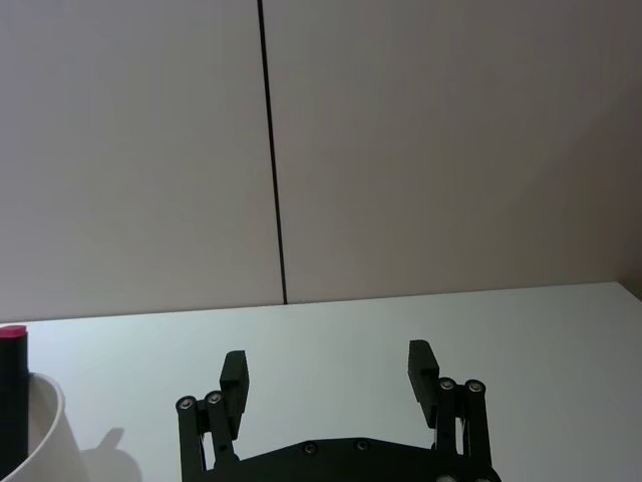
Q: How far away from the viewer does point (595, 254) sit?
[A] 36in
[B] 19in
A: B
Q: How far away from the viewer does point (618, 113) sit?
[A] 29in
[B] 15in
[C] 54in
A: B
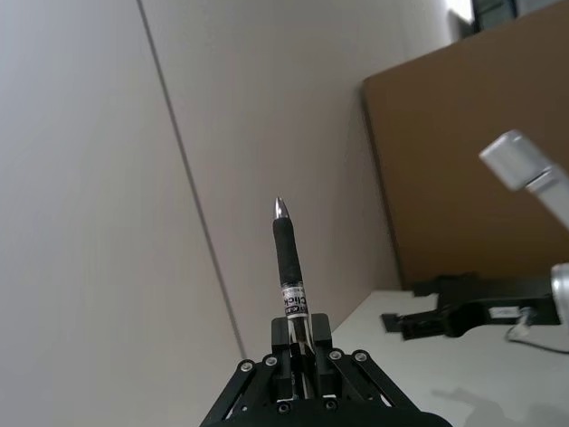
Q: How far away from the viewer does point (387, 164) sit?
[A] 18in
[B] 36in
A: B
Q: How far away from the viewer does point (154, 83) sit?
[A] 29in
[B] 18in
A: B
